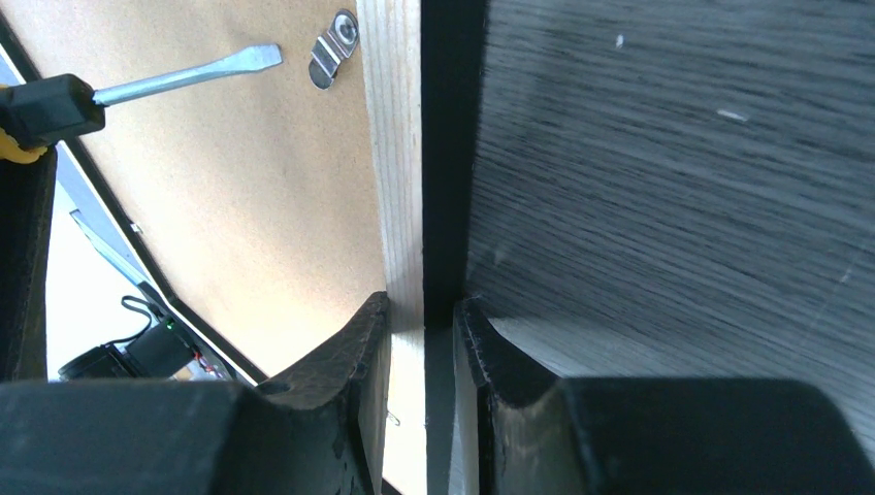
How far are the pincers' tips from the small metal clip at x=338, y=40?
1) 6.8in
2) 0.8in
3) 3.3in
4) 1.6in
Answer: 3
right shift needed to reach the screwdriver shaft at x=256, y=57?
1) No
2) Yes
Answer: 1
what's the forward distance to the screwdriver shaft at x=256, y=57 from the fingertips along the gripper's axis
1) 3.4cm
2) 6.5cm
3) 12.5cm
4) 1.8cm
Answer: 1
